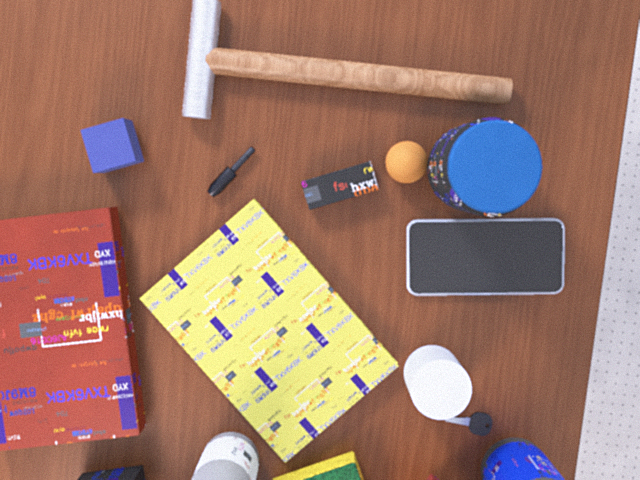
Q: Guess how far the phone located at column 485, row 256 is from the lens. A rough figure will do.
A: 88 cm
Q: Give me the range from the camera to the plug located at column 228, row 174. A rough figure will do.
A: 87 cm
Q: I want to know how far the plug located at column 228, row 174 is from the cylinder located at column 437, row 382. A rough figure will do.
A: 28 cm
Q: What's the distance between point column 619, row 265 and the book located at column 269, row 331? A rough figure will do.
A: 92 cm
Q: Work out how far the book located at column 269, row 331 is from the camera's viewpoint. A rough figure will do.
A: 88 cm
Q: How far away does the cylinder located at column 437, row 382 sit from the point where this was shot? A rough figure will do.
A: 82 cm
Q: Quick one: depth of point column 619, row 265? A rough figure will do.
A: 159 cm
